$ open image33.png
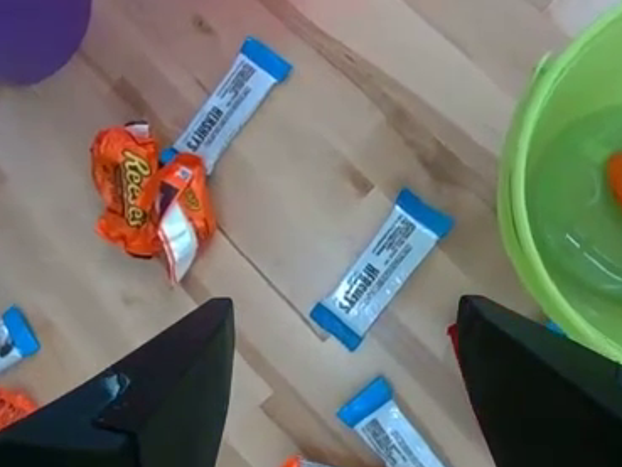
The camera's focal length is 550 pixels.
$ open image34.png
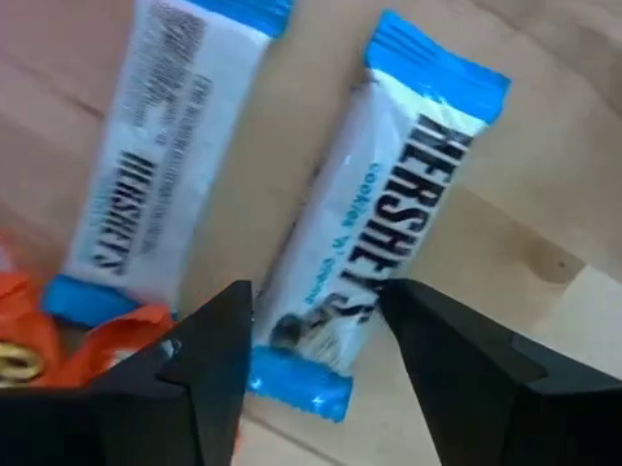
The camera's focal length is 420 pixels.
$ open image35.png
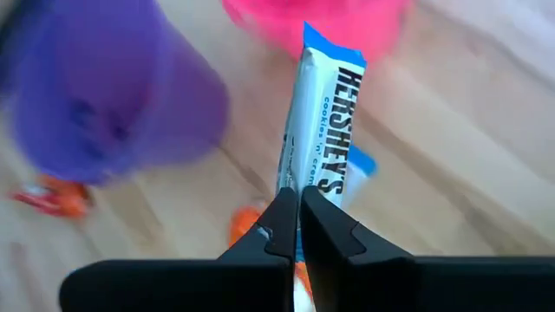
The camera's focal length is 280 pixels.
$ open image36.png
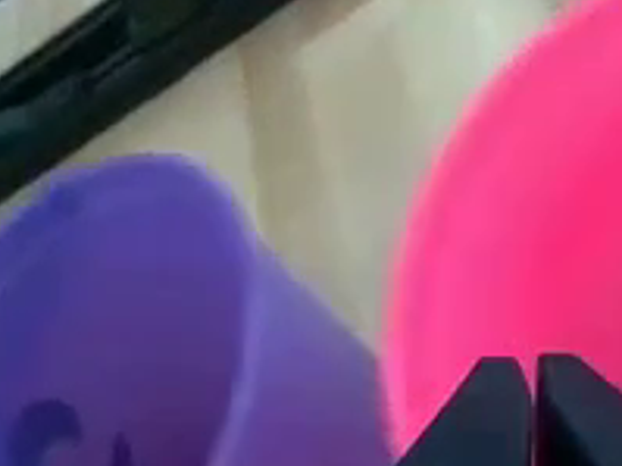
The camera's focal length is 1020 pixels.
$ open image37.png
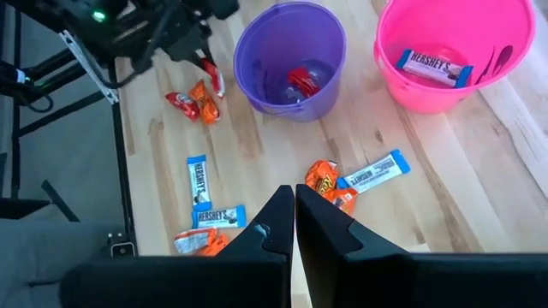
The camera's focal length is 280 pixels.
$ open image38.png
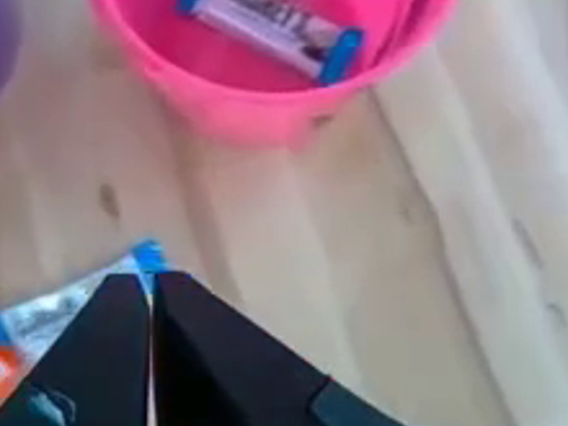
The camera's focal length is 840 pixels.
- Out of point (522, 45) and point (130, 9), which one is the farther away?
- point (522, 45)
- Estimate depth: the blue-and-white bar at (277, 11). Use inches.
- 17.1 inches
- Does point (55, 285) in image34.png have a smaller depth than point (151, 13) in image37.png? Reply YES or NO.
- YES
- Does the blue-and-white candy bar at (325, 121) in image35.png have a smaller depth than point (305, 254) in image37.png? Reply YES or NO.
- NO
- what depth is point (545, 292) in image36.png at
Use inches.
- 9.4 inches
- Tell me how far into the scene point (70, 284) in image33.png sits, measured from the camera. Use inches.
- 14.5 inches
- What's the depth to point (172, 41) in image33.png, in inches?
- 14.0 inches
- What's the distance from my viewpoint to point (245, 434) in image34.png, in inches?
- 4.9 inches
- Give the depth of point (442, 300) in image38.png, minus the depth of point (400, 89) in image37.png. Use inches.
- 3.6 inches
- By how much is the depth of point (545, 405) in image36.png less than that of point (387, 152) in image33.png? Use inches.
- 9.1 inches
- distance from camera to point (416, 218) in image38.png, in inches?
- 16.9 inches
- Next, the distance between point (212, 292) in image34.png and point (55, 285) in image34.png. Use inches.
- 1.6 inches
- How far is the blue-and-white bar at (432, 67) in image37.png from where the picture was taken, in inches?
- 15.3 inches
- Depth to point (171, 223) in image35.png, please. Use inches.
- 11.3 inches
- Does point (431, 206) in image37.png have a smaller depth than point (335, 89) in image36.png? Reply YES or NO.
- YES
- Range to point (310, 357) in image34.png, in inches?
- 4.2 inches
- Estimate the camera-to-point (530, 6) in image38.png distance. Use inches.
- 18.1 inches
